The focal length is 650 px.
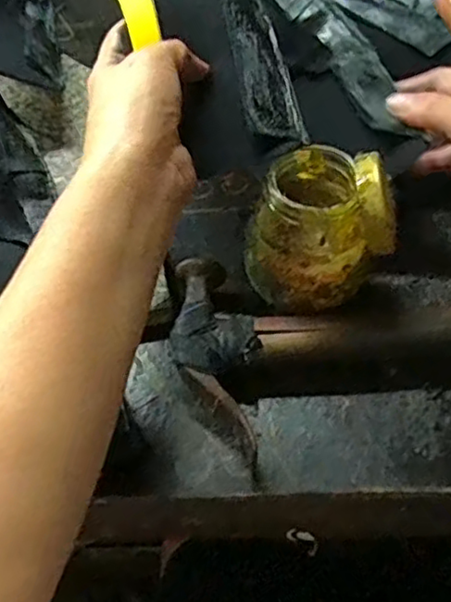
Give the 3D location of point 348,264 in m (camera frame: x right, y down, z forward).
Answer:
(0.067, -0.020, 0.353)

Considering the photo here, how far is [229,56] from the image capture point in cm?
35.6

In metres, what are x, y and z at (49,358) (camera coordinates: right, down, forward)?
(-0.069, 0.023, 0.255)

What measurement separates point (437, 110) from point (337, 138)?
0.429 feet

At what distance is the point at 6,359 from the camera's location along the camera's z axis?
25.0cm

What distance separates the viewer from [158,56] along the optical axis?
314 millimetres

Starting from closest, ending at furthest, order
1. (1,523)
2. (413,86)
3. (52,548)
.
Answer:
(1,523), (52,548), (413,86)

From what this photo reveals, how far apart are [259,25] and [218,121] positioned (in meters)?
0.067

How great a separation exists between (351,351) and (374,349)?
0.012m

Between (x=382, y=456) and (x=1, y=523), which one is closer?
(x=1, y=523)

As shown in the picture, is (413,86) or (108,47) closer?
(108,47)

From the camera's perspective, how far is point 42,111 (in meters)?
0.468

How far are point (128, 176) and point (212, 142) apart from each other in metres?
0.086

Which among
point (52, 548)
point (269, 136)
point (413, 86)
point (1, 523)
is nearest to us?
point (1, 523)

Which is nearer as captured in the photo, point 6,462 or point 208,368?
point 6,462

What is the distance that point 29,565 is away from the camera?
0.776 feet

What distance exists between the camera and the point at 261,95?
0.350 meters

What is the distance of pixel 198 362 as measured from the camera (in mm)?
347

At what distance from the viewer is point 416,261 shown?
0.414 metres

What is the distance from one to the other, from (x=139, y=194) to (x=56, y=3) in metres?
0.378

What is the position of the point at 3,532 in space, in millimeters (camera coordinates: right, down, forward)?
(-76, 79, 227)

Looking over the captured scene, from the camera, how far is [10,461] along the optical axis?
0.769 ft

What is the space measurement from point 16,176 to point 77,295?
16.9 centimetres
